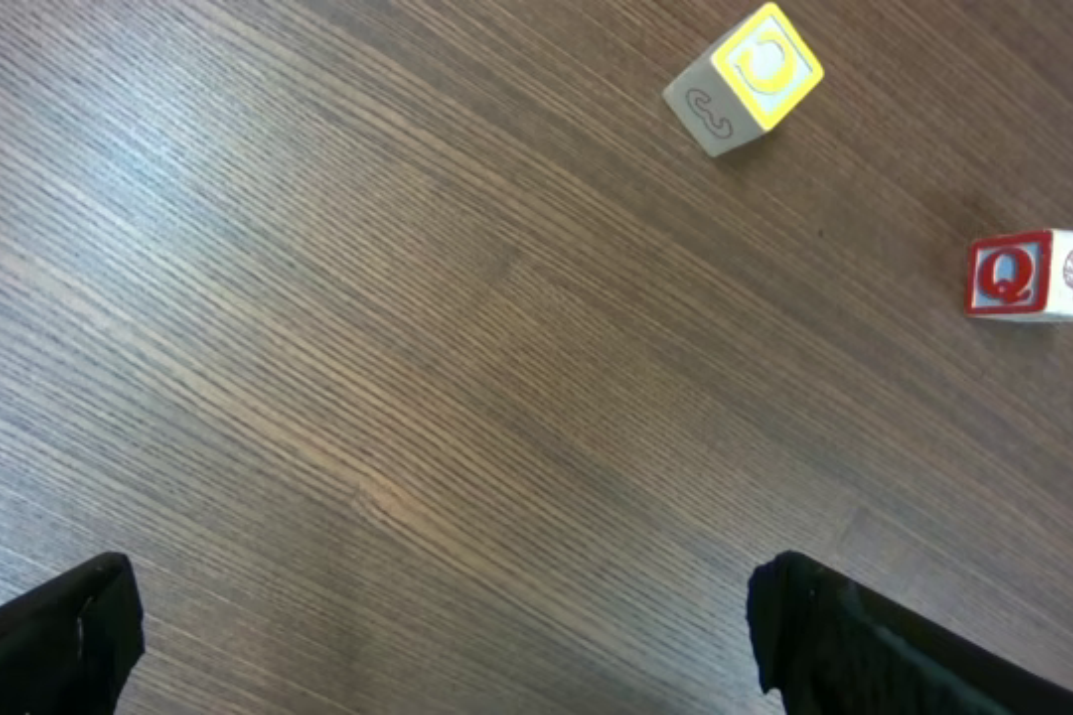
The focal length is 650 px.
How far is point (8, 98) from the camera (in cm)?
18.9
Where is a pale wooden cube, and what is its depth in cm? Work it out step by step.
Pixel: (748, 80)
Edge pixels: (713, 43), (777, 122)
Size in pixels = √((777 - 713)² + (122 - 43)²) = 102 px
Physical size ≈ 3.1 cm
Depth = focal length × physical size / size in pixels = 650 × 3.1 / 102 = 19.8 cm
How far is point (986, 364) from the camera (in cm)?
25.4
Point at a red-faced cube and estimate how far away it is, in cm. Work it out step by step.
Pixel: (1032, 267)
Edge pixels: (1028, 233), (1028, 320)
Size in pixels = 320 - 233 = 87 px
Physical size ≈ 3.1 cm
Depth = focal length × physical size / size in pixels = 650 × 3.1 / 87 = 23.2 cm
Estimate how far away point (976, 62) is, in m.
0.251
